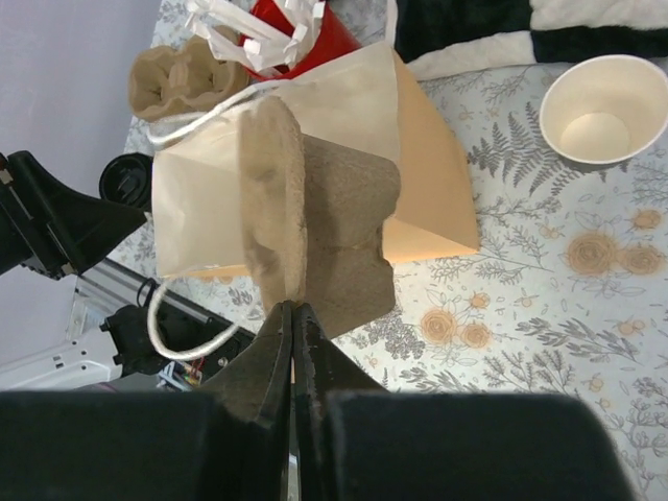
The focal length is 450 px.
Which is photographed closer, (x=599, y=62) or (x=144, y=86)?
(x=599, y=62)

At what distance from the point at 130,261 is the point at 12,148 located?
25.2cm

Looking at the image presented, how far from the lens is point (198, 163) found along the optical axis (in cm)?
32.2

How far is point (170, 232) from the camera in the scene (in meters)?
0.35

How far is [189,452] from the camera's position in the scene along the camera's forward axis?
0.099 feet

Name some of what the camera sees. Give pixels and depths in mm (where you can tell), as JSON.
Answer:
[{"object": "tan paper bag", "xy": [433, 157]}, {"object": "takeout coffee cup", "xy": [606, 110], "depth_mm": 465}, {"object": "brown pulp cup carrier", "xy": [340, 240], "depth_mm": 161}]

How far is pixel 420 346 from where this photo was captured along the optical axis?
1.784ft

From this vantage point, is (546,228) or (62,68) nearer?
(546,228)

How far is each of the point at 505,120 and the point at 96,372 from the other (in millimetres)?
558

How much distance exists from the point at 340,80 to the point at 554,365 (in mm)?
372

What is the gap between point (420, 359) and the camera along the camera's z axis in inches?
21.38

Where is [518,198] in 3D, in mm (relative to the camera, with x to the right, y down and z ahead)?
(198, -56, 507)

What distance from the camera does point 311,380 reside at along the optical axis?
83mm

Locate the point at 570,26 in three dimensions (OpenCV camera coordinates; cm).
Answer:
(21.8, -20.7, 43.6)

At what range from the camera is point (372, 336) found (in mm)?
570

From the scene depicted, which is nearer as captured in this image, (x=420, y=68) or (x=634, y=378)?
(x=634, y=378)

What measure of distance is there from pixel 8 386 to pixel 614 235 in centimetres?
65.6

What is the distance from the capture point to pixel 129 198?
66.9 centimetres
